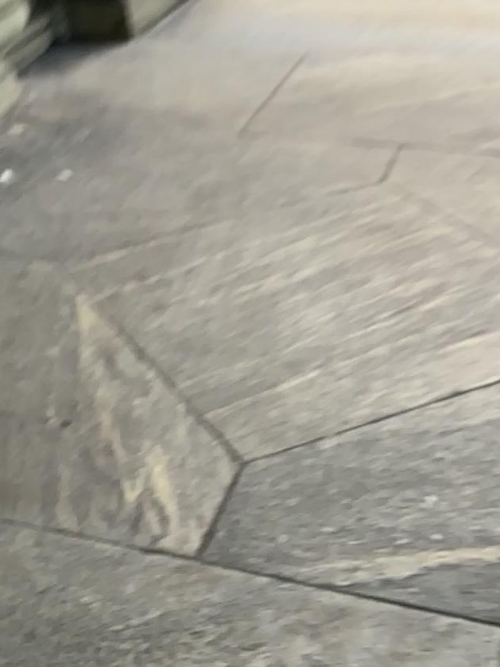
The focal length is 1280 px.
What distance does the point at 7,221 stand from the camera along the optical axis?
3.34 metres

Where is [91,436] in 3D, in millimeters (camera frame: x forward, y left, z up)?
(2486, 307, -198)

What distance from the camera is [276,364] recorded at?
2.70 m

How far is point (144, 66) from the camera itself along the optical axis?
4.45 meters

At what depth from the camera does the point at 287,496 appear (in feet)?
7.65

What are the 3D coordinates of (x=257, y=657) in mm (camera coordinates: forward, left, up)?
(1990, -8, -479)

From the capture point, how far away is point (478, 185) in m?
3.48

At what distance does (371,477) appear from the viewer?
93.3 inches

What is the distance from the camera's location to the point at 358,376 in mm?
2661

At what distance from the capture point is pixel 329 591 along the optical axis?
6.94ft

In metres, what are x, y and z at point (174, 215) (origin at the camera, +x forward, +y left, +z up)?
(3.35, 0.20, 0.31)

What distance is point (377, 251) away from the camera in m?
3.14
